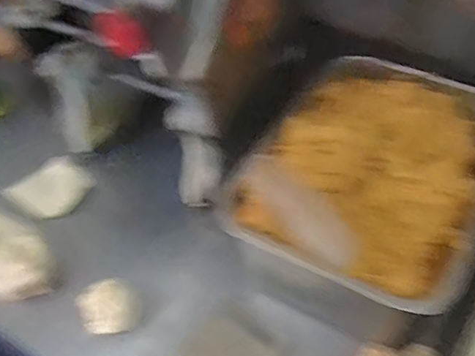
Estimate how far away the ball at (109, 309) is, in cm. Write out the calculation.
Edge pixels: (75, 305), (143, 305)
Physical size ~ 8.3 cm
Apparent size = 143 - 75 = 68 px
Focal length ~ 490 px
Distance = focal length * physical size / apparent size = 490 * 8.3 / 68 = 59.8 cm
